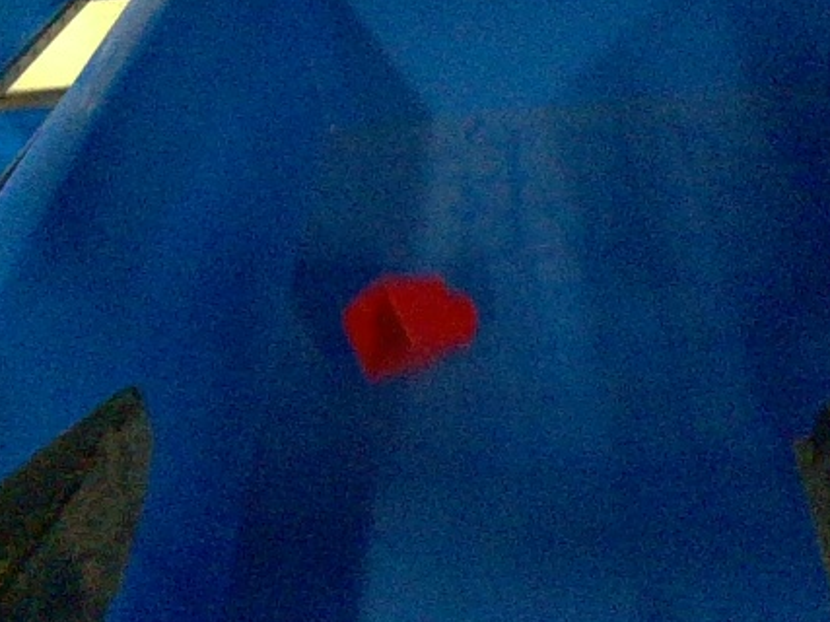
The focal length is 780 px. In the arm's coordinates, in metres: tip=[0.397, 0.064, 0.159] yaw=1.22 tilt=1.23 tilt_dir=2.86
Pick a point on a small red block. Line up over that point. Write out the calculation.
Small red block: pixel (411, 321)
Going straight down, the gripper lands: below the picture
Gap right in the picture ~ -0.048 m
Gap up in the picture ~ 0.158 m
Picture right, in the arm's axes = (cos(yaw), sin(yaw)) = (cos(1.22), sin(1.22)) = (0.344, 0.939)
Picture up, in the arm's axes = (-sin(yaw), cos(yaw)) = (-0.939, 0.344)
Move = gap right * picture right + gap up * picture up = -0.048 * (0.344, 0.939) + 0.158 * (-0.939, 0.344) = (-0.165, 0.009) m
Target = tip + move = (0.397, 0.064) + (-0.165, 0.009) = (0.232, 0.073) m
Length of the move = sqrt((-0.165)**2 + 0.009**2) = 0.165 m
Lined up already (within 0.02 m)? 0.165 >= 0.02, so no
